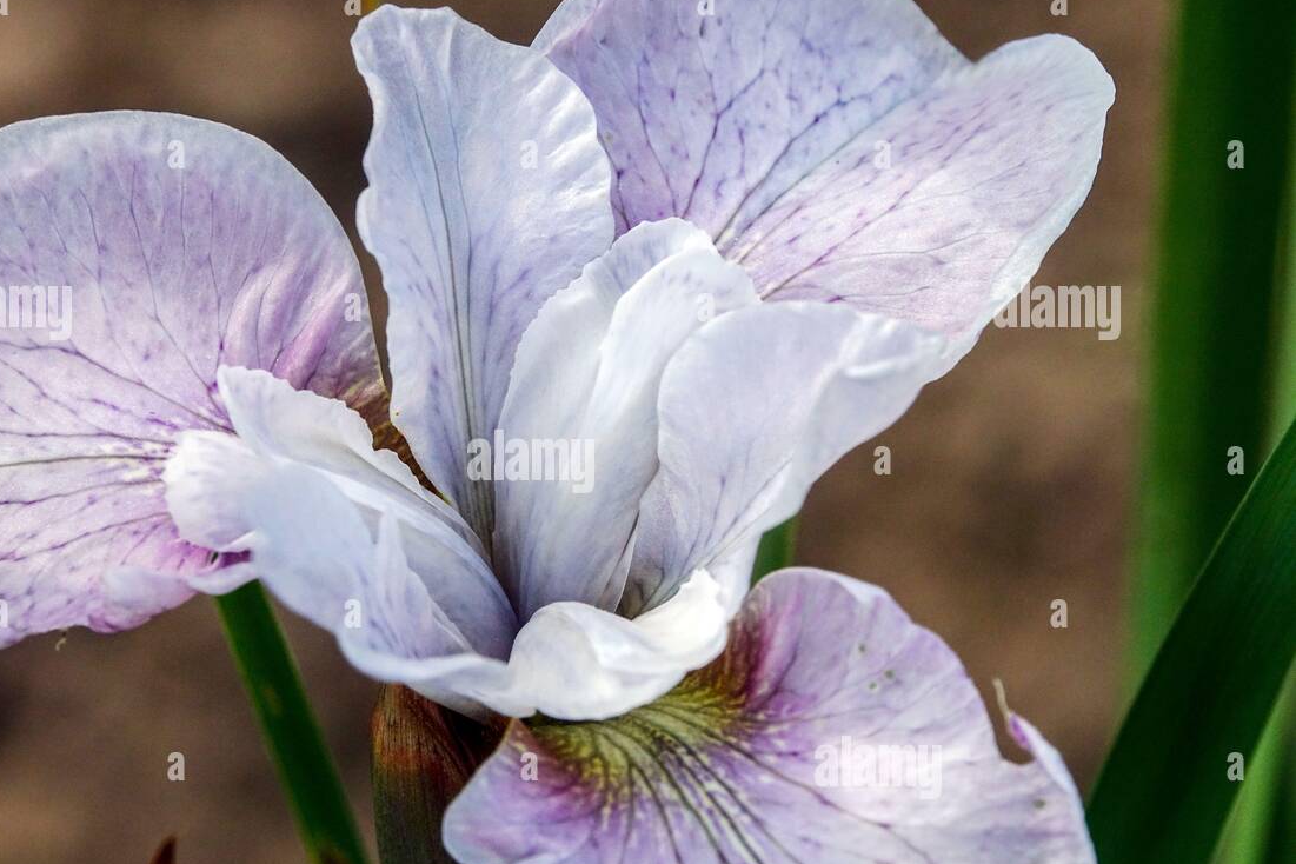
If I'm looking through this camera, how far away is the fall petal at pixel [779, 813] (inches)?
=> Roughly 10.5 inches.
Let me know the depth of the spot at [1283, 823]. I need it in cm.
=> Its depth is about 35.1 centimeters.
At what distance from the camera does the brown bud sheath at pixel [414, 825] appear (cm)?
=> About 27.9 centimeters from the camera.
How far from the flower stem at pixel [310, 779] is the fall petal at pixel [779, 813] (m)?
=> The distance is about 0.064 meters.
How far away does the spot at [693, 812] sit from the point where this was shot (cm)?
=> 26.8 centimeters from the camera.
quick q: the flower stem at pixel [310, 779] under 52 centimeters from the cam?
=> yes
